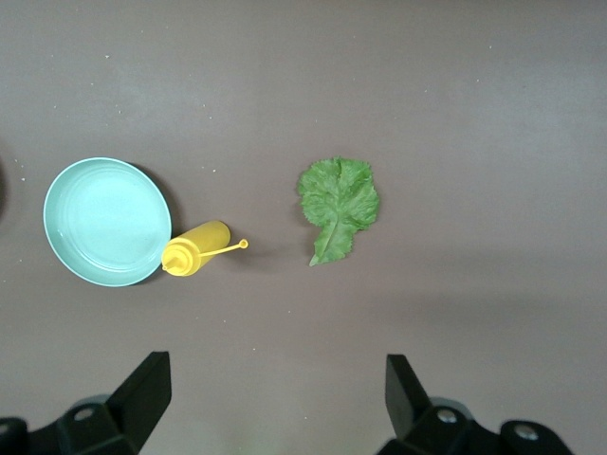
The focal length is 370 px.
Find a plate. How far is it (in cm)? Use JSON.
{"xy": [106, 212], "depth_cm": 57.0}
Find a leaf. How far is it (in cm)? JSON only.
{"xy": [340, 199], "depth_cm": 53.8}
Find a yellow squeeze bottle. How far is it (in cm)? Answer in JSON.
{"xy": [191, 250], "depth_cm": 42.9}
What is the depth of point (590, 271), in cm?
55.3
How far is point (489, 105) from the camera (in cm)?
51.8
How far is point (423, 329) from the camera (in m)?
0.583
